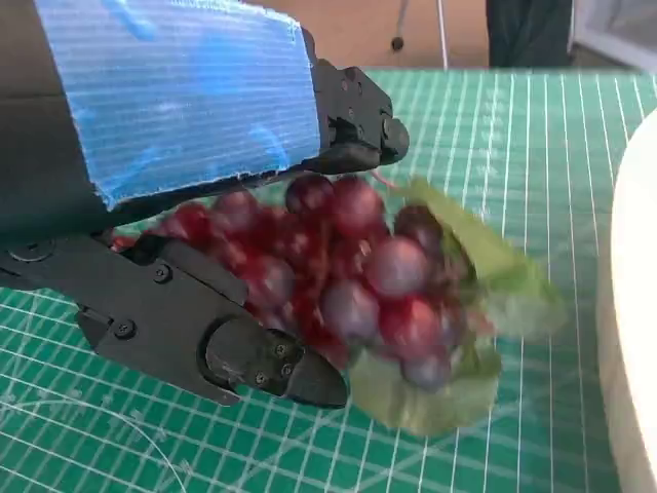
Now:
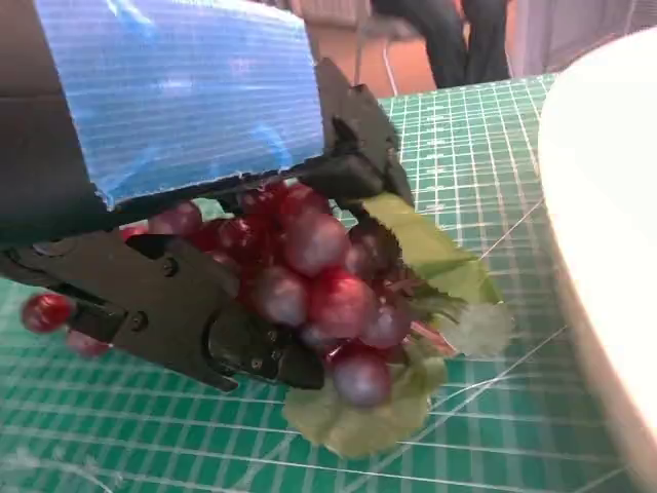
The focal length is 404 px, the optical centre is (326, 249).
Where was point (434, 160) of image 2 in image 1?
[486, 156]
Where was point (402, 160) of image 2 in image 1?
[453, 150]
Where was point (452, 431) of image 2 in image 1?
[466, 447]
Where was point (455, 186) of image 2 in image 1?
[503, 190]
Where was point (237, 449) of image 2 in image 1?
[268, 428]
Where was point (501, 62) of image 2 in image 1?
[564, 9]
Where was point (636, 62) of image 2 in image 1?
out of view
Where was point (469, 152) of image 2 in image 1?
[524, 153]
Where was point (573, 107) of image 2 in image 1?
[655, 155]
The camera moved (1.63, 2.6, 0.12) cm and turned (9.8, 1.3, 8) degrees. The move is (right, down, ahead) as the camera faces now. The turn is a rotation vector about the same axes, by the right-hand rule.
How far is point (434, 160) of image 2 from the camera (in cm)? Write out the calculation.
Match in image 1: (486, 156)
Lens distortion: small
With the camera's turn undone = (486, 156) rotated by (-9.8, -1.3, -8) degrees = (462, 207)
Shift in y = 207 − 160 = 47 px
Pixels from centre = 207 − 249 = -42 px
Depth = (focal length × move down − pixels from centre × move ahead) / shift = (404 × 2.6 − (-42) × 0.12) / 47 = (1050.4 − (-5.04)) / 47 = 1055.44 / 47 = 22.5 cm
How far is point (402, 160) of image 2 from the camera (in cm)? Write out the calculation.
Match in image 1: (453, 150)
Lens distortion: small
With the camera's turn undone = (453, 150) rotated by (-9.8, -1.3, -8) degrees = (430, 206)
Shift in y = 206 − 160 = 46 px
Pixels from centre = 206 − 249 = -43 px
Depth = (focal length × move down − pixels from centre × move ahead) / shift = (404 × 2.6 − (-43) × 0.12) / 46 = (1050.4 − (-5.16)) / 46 = 1055.56 / 46 = 22.9 cm
